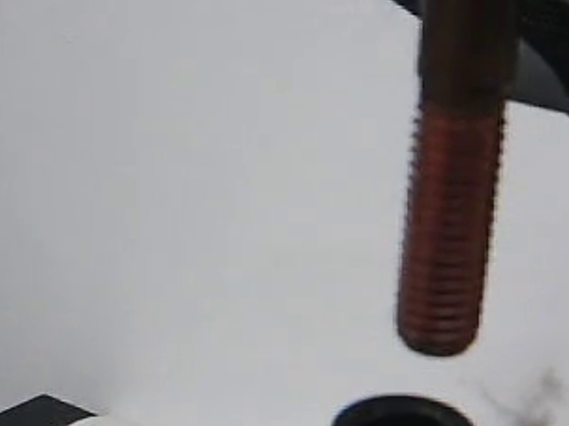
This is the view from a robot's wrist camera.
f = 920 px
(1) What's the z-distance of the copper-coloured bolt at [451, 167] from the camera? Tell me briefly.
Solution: 9.1cm or so.
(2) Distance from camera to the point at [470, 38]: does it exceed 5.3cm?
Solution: Yes.
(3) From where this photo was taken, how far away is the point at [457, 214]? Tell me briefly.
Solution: About 9.2cm.
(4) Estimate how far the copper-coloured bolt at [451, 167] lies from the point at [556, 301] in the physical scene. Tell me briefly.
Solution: Looks like 60.7cm.
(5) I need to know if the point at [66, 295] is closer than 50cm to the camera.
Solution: No.
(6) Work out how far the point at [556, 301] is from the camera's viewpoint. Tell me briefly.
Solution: Roughly 66.6cm from the viewpoint.
